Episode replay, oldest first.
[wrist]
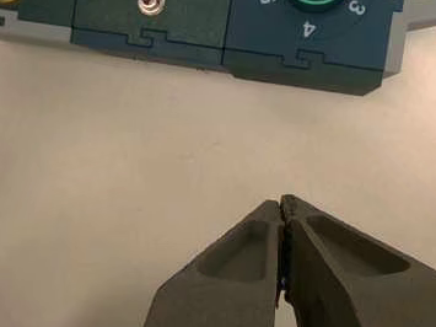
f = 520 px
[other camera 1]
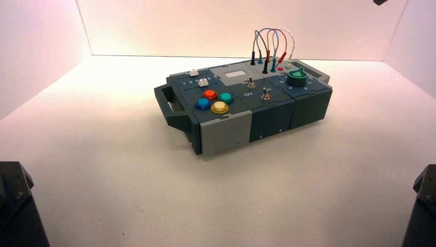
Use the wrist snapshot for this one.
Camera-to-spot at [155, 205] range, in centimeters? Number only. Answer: 42.3
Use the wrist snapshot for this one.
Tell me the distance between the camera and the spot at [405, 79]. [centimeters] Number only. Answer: 38.3
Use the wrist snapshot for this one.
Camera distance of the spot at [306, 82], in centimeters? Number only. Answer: 33.5
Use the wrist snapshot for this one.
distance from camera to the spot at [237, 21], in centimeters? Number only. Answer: 31.6
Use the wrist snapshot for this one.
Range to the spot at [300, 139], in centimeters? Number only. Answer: 40.0
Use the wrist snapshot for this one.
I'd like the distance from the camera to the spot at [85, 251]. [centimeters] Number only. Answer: 43.7
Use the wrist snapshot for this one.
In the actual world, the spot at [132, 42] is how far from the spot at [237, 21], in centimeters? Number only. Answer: 6.8
